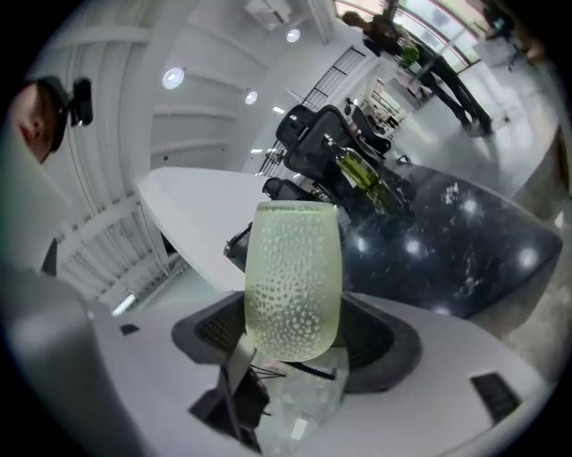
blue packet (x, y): Not visible.
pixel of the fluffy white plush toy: Not in view.
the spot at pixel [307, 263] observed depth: 7.2cm.
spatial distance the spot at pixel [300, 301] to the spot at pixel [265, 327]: 3.1cm.
